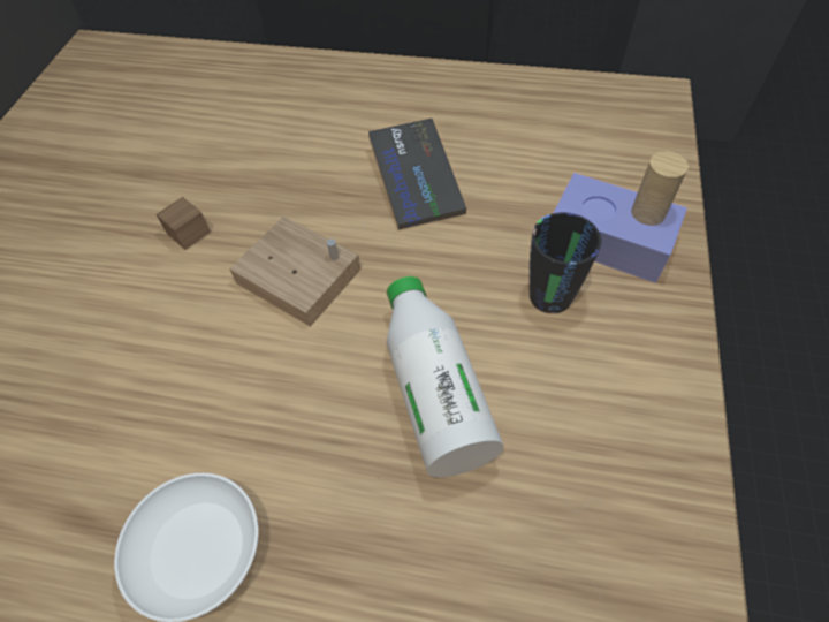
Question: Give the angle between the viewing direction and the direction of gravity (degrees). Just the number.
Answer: 34

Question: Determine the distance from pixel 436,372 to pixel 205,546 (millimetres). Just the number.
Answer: 192

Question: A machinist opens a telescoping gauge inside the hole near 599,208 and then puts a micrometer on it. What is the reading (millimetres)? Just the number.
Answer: 28

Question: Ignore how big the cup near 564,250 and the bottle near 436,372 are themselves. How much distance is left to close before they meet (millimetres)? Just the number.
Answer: 72

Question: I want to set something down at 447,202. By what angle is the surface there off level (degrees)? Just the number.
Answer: 10

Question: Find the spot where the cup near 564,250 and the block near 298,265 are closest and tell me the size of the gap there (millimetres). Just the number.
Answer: 144

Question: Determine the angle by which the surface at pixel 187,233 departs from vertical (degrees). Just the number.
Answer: 0

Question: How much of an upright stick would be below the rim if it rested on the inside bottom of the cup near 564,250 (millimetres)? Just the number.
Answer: 69

